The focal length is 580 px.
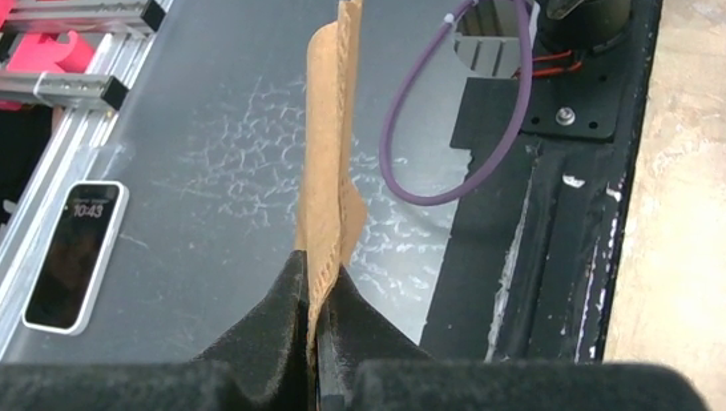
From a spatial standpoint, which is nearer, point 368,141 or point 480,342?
point 480,342

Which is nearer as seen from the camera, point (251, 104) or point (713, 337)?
point (713, 337)

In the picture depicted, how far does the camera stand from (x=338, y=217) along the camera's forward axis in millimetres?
110

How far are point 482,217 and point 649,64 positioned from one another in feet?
0.568

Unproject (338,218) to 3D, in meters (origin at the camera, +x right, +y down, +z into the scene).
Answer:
(-0.005, 0.003, 0.109)

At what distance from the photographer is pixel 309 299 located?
104mm

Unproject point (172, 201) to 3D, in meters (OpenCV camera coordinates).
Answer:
(-0.182, -0.004, 0.538)

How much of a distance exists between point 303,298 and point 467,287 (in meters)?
0.321

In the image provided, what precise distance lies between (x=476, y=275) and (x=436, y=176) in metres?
0.087

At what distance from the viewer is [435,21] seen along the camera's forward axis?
52.0 centimetres

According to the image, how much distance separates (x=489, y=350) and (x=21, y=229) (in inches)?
19.80

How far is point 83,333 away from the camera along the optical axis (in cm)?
51.1

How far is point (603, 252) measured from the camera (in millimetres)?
399

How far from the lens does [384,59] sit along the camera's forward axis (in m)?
0.521

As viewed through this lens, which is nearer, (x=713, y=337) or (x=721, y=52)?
(x=713, y=337)

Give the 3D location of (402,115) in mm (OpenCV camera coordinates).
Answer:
(32, -76, 492)

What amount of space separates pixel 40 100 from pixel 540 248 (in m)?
0.582

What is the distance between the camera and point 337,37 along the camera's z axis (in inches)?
4.69

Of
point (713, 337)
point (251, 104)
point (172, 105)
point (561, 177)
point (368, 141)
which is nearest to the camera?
point (713, 337)

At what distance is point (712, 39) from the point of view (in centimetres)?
43.6

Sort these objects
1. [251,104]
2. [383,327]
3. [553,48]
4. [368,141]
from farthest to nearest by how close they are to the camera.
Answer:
[251,104] > [368,141] > [553,48] > [383,327]

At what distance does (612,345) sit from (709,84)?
0.200 meters

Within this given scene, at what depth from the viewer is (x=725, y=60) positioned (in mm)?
426
